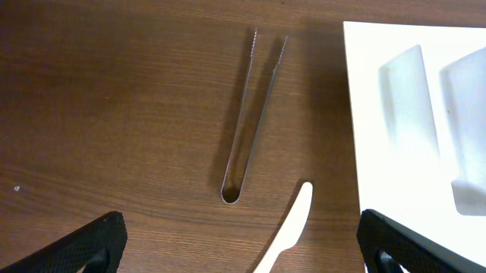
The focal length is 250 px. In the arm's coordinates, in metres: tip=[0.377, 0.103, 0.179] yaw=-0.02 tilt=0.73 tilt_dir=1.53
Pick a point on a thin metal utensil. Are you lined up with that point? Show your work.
Thin metal utensil: at (230, 192)
Spot straight below the gripper: (238, 212)
Error right in the picture ≈ -0.009 m
Error up in the picture ≈ 0.023 m
Picture right, in the arm's axes = (cos(yaw), sin(yaw)) = (cos(-0.02), sin(-0.02)) = (1.000, -0.020)
Picture up, in the arm's axes = (-sin(yaw), cos(yaw)) = (0.020, 1.000)
Move = error right * picture right + error up * picture up = -0.009 * (1.000, -0.020) + 0.023 * (0.020, 1.000) = (-0.009, 0.023) m
Goal = tip + move = (0.377, 0.103) + (-0.009, 0.023) = (0.368, 0.126) m
Distance to move = sqrt((-0.009)^2 + 0.023^2) = 0.025 m
Lined up (within 0.02 m)? 0.025 >= 0.02, so no
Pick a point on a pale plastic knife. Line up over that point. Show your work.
Pale plastic knife: at (287, 236)
Spot straight below the gripper: (238, 212)
Error right in the picture ≈ 0.054 m
Error up in the picture ≈ -0.024 m
Picture right, in the arm's axes = (cos(yaw), sin(yaw)) = (cos(-0.02), sin(-0.02)) = (1.000, -0.020)
Picture up, in the arm's axes = (-sin(yaw), cos(yaw)) = (0.020, 1.000)
Move = error right * picture right + error up * picture up = 0.054 * (1.000, -0.020) + (-0.024) * (0.020, 1.000) = (0.054, -0.025) m
Goal = tip + move = (0.377, 0.103) + (0.054, -0.025) = (0.431, 0.078) m
Distance to move = sqrt(0.054^2 + (-0.025)^2) = 0.060 m
Lined up before moving (within 0.02 m)? 0.060 >= 0.02, so no
